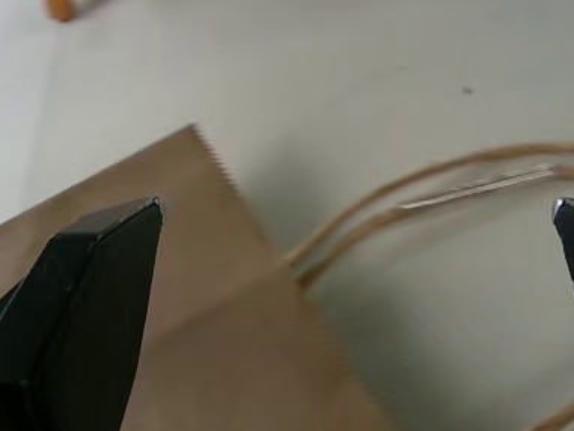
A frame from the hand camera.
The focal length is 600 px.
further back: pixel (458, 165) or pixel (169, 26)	pixel (169, 26)
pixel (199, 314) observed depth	153 millimetres
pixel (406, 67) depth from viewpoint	197 millimetres
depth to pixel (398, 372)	155 millimetres
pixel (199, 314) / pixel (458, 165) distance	85 millimetres
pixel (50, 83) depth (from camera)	279 millimetres
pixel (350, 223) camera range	180 millimetres
